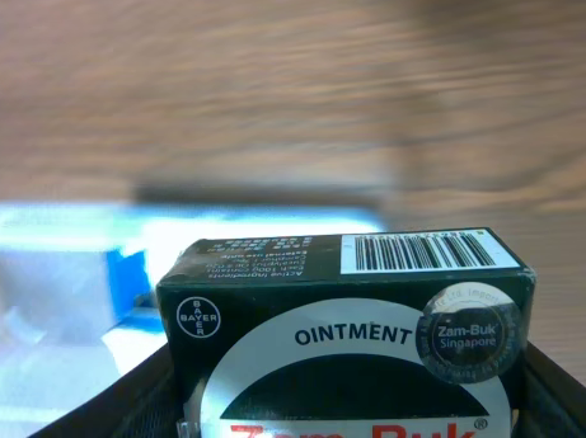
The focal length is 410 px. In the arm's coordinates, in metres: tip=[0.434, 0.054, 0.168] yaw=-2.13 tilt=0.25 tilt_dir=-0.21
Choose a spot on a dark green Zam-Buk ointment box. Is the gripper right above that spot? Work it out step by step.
Dark green Zam-Buk ointment box: at (347, 335)
Spot straight below the gripper: (352, 359)
Error right in the picture ~ 0.002 m
Error up in the picture ~ 0.020 m
Picture right, in the arm's axes = (cos(yaw), sin(yaw)) = (cos(-2.13), sin(-2.13)) = (-0.531, -0.848)
Picture up, in the arm's axes = (-sin(yaw), cos(yaw)) = (0.848, -0.531)
Move = error right * picture right + error up * picture up = 0.002 * (-0.531, -0.848) + 0.020 * (0.848, -0.531) = (0.016, -0.012) m
Target = tip + move = (0.434, 0.054) + (0.016, -0.012) = (0.450, 0.042) m
Length of the move = sqrt(0.016**2 + (-0.012)**2) = 0.02000 m
Lined up (within 0.02 m)? 0.02000 >= 0.02, so no
